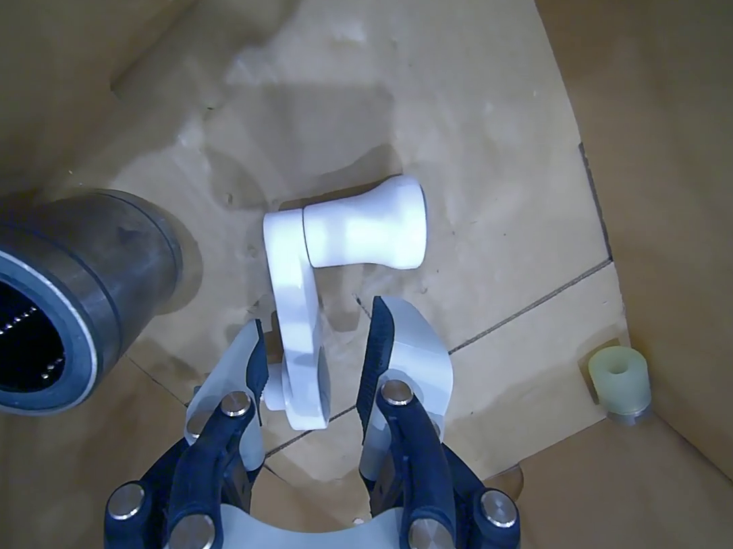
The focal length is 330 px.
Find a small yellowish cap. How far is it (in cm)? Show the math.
Pixel: (618, 376)
Opposite edges: (593, 384), (648, 377)
Apparent span = √((648 − 593)² + (384 − 377)²) = 55 px
True span ≈ 2.8 cm
Distance = focal length × true span ÷ apparent span = 330 × 2.8 ÷ 55 = 16.8 cm
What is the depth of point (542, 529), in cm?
18.1
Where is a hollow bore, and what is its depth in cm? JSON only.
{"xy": [41, 294], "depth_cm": 7.6}
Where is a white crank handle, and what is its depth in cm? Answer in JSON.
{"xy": [358, 231], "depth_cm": 11.1}
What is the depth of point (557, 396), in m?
0.188
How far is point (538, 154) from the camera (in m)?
0.124
